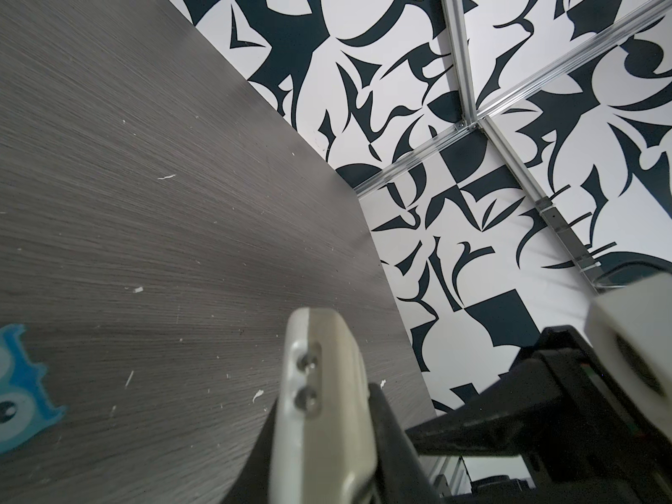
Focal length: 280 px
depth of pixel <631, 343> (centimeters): 8
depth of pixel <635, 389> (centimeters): 9
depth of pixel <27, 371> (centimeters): 13
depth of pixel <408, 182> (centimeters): 95
